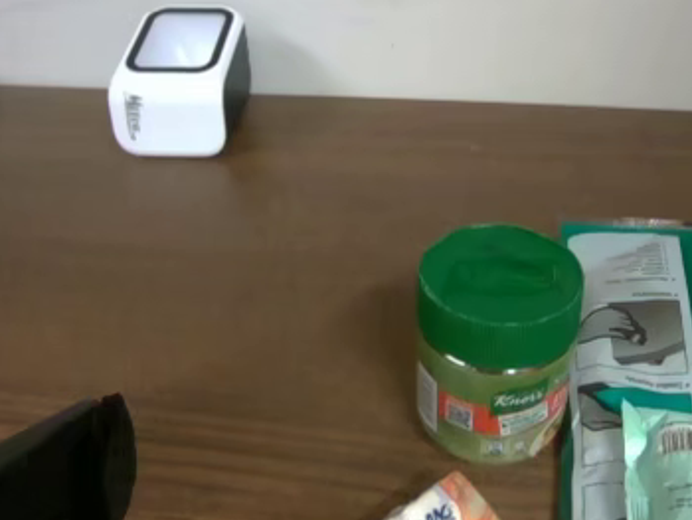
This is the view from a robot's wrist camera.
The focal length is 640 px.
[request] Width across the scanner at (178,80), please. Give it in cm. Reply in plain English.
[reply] The width of the scanner at (178,80) is 11.3 centimeters.
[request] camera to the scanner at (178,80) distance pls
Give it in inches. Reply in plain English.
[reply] The distance between the lens and the scanner at (178,80) is 19.4 inches.
